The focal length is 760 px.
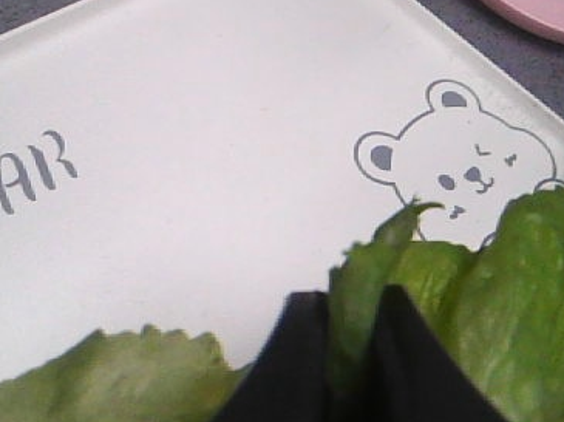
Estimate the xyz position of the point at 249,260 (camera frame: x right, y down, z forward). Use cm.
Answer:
(-1.5, 2.4, 37.1)

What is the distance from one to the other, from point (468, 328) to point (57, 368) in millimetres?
71

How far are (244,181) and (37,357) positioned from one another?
0.127m

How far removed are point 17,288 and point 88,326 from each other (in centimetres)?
3.5

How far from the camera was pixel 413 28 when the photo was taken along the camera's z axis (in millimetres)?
480

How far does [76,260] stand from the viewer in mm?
355

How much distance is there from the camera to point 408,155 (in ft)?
1.395

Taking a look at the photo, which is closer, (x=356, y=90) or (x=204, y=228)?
(x=204, y=228)

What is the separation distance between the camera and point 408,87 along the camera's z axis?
17.85 inches

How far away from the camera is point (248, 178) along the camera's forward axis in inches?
15.58

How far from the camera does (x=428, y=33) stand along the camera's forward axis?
477 millimetres

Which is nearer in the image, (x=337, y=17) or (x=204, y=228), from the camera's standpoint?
(x=204, y=228)

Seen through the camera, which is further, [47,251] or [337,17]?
[337,17]

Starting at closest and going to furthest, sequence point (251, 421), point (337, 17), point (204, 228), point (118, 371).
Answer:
1. point (251, 421)
2. point (118, 371)
3. point (204, 228)
4. point (337, 17)

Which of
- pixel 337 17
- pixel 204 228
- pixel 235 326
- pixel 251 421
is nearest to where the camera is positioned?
pixel 251 421

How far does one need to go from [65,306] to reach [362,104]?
197 mm

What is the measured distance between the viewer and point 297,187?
0.399 metres

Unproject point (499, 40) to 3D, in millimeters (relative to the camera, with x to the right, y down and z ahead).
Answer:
(146, -114, 499)

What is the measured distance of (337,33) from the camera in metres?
0.465

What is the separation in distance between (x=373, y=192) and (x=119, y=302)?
0.142 metres

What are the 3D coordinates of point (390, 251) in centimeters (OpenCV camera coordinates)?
(1.9, 0.7, 13.6)

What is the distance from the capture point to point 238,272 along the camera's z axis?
14.44 inches

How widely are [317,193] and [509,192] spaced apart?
113 mm
